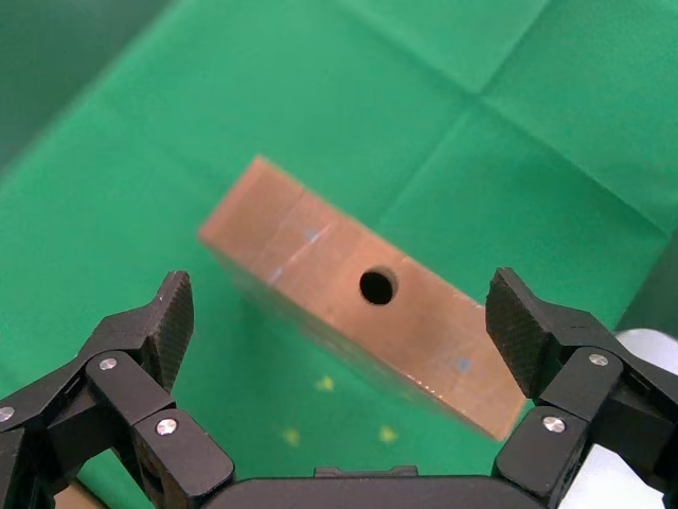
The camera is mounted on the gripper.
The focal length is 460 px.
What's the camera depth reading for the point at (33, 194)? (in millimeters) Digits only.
438

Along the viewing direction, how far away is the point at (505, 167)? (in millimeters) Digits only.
511

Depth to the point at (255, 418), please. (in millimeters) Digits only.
427

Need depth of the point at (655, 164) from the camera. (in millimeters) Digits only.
539

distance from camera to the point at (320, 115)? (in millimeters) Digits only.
495

